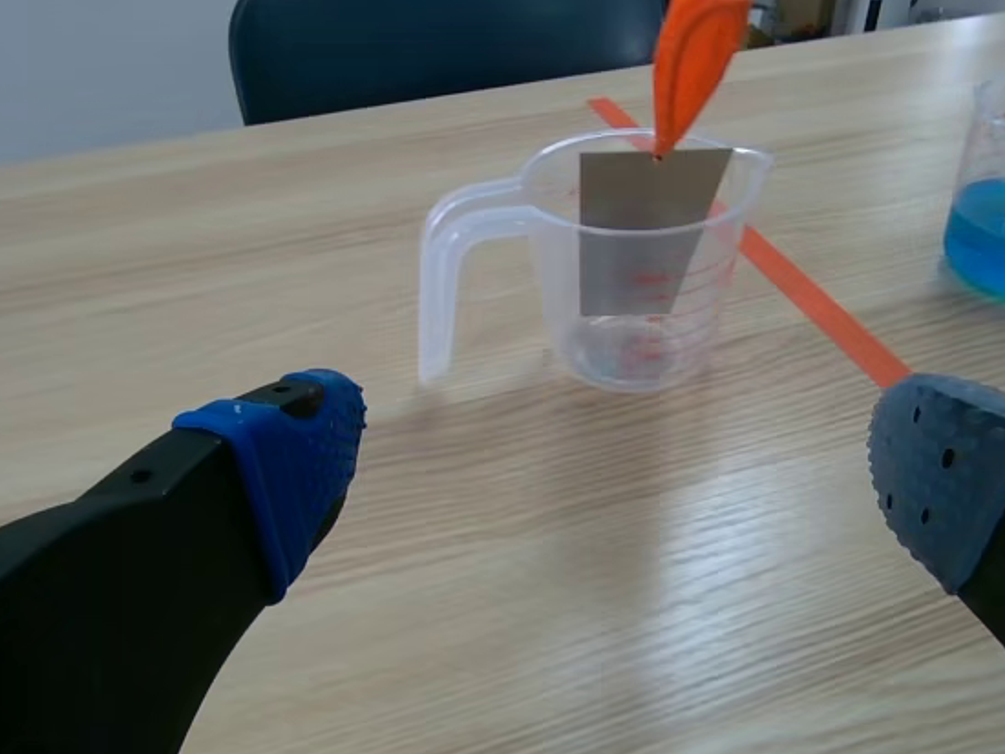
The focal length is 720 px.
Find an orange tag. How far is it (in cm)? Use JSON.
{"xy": [702, 31], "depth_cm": 15.9}
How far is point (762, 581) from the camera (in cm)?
24.3
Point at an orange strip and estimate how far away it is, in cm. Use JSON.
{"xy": [821, 309], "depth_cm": 35.8}
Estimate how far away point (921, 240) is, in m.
0.405
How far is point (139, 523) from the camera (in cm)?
7.4
